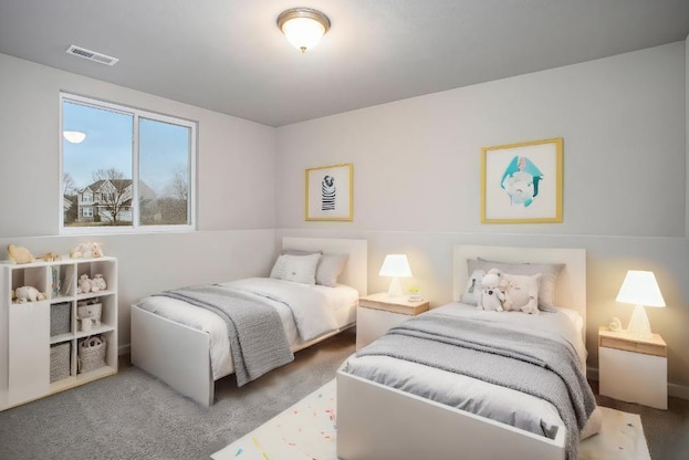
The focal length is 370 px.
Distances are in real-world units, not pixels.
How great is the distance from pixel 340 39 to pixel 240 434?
2612 millimetres

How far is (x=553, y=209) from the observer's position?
312 centimetres

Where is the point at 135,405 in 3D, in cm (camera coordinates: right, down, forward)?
(-140, 118, 248)

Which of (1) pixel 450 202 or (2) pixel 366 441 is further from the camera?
(1) pixel 450 202

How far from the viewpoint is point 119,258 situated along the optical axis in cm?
337

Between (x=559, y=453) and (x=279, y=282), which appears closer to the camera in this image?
(x=559, y=453)

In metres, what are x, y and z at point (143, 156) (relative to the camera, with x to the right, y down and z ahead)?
(-2.04, -0.75, 3.74)

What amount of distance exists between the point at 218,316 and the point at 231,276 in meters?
1.70

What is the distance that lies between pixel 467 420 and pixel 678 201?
2413 millimetres

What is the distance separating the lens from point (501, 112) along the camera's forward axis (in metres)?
3.34

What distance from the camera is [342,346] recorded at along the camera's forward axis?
3725 mm

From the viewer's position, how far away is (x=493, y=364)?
181 cm

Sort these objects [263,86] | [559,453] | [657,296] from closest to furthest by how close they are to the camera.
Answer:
1. [559,453]
2. [657,296]
3. [263,86]

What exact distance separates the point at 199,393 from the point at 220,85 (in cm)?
262

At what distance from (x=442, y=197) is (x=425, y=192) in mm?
191

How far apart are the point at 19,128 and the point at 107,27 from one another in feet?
4.04

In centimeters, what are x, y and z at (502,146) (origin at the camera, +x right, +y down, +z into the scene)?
(141, -74, 332)

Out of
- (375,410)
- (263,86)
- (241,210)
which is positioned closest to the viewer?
(375,410)

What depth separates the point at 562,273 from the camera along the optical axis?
117 inches

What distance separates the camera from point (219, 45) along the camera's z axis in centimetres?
266

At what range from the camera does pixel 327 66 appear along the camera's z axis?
3.04 m

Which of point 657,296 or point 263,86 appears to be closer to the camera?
point 657,296

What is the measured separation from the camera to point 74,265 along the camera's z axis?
2786mm
